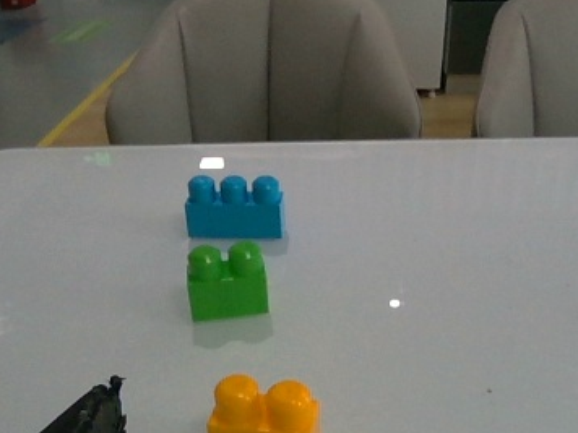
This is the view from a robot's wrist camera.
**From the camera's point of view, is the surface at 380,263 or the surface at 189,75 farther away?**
The surface at 189,75

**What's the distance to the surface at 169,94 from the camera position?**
About 40.6 inches

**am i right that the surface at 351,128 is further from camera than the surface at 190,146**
Yes

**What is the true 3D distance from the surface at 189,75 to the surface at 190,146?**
About 8.8 inches

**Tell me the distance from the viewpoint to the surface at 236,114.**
About 42.2 inches

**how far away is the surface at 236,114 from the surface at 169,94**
About 4.4 inches

